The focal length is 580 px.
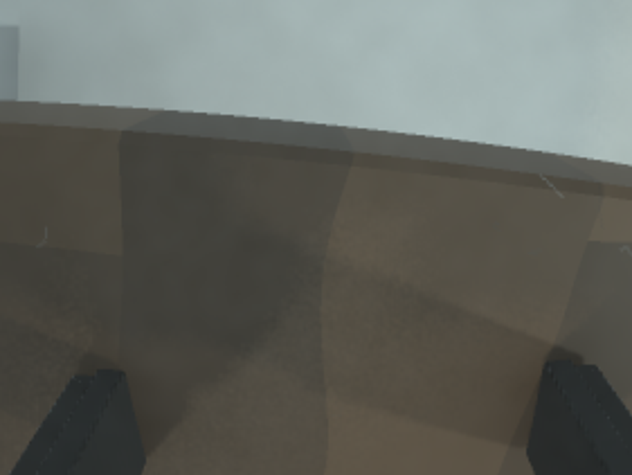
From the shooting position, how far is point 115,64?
2.973 ft

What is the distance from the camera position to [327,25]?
883mm

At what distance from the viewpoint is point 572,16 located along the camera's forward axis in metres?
0.863

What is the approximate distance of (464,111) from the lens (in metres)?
0.925

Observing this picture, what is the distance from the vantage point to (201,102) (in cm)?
92.8

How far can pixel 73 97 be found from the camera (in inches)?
36.45

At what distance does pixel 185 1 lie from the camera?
0.870 m
